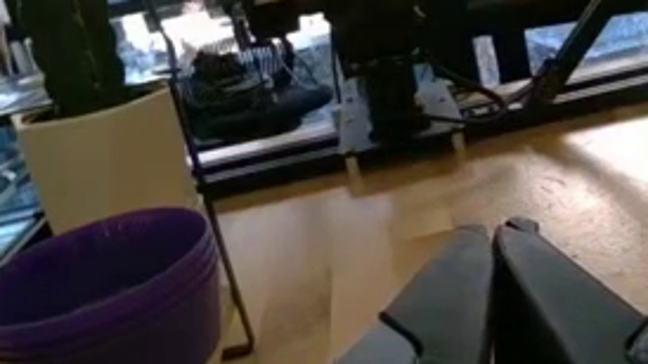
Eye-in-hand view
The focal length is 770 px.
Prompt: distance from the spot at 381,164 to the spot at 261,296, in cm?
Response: 25.4 centimetres

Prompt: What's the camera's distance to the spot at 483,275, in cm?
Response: 8.3 centimetres

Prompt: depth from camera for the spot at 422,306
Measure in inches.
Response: 3.0 inches

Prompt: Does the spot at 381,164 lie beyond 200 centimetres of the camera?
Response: No

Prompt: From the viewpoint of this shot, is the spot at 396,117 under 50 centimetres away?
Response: No

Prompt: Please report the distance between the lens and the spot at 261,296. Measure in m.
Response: 0.580 metres

